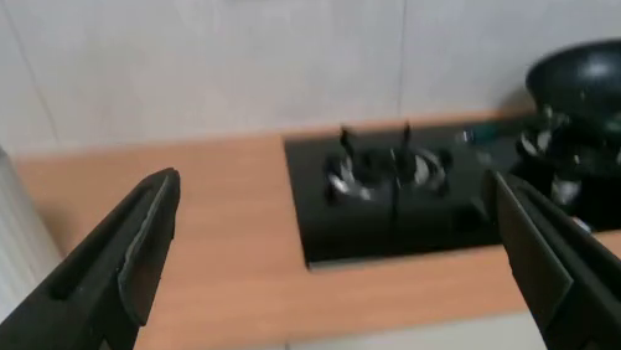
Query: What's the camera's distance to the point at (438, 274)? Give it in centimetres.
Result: 49 cm
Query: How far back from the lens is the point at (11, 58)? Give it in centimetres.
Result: 79 cm
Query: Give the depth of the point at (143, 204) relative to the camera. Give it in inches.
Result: 4 in
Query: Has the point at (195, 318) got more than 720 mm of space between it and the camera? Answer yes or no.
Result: No
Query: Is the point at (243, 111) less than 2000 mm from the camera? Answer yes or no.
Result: Yes
